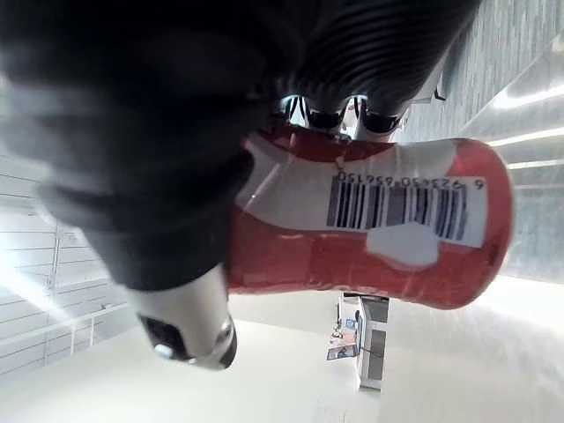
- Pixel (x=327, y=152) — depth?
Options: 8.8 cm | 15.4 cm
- 8.8 cm
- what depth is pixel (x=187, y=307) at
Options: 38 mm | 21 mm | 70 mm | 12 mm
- 70 mm
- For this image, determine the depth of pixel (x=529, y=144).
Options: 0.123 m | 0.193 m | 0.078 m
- 0.193 m
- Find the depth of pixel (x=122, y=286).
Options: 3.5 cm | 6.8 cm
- 6.8 cm
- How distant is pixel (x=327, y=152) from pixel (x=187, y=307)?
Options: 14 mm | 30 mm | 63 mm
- 63 mm
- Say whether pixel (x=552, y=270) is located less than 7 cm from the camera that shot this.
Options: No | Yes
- No
